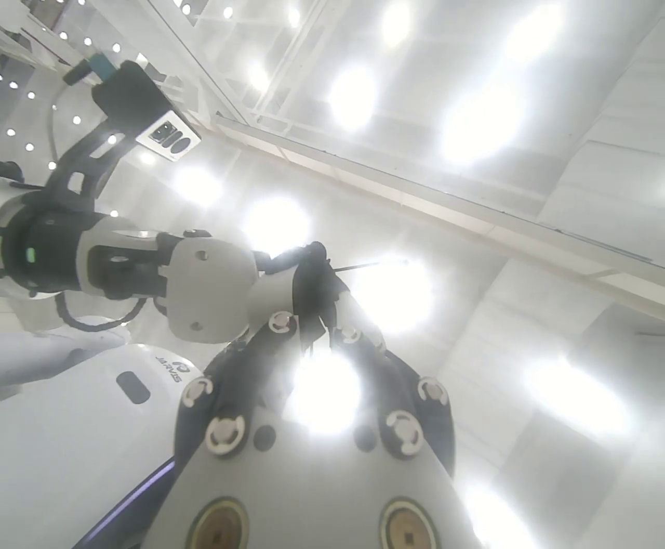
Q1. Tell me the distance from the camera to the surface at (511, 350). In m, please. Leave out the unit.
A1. 2.03

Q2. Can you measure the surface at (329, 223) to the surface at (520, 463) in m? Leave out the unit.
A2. 2.95

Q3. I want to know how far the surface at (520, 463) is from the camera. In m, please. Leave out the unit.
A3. 1.92

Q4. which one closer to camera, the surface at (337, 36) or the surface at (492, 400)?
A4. surface at (492, 400)

